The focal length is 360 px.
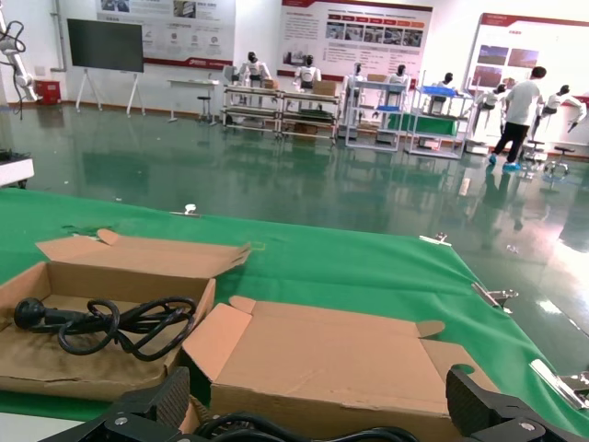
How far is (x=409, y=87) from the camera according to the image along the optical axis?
6.061 metres

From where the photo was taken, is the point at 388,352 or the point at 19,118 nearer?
the point at 388,352

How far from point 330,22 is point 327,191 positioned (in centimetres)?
387.0

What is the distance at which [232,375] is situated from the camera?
1.147 ft

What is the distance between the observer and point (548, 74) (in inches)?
225.09

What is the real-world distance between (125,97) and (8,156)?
424.9 cm

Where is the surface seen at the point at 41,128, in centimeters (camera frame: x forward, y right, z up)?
(506.6, -361.7, 134.9)

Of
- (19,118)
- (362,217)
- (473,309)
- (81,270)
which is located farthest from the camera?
(19,118)

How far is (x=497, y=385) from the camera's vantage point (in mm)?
431

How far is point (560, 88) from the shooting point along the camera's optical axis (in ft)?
18.777

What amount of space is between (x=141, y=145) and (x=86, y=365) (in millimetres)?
4932

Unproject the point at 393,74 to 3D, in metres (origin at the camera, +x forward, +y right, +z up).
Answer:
(6.307, 1.704, 2.623)

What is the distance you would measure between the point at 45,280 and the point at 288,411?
15.63 inches

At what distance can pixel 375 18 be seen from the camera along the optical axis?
6.108 m

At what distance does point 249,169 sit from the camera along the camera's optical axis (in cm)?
434.7

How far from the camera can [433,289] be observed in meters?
0.640

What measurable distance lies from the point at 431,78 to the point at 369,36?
1.291 metres

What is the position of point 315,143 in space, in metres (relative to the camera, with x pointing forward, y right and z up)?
(6.040, 0.313, 1.341)

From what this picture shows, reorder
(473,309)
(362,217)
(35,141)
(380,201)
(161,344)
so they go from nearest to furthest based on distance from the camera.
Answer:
(161,344) < (473,309) < (362,217) < (380,201) < (35,141)

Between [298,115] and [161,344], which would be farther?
[298,115]

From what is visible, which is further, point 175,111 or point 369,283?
point 175,111

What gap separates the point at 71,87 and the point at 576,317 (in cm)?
768.2

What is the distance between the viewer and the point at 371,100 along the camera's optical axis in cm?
613.3
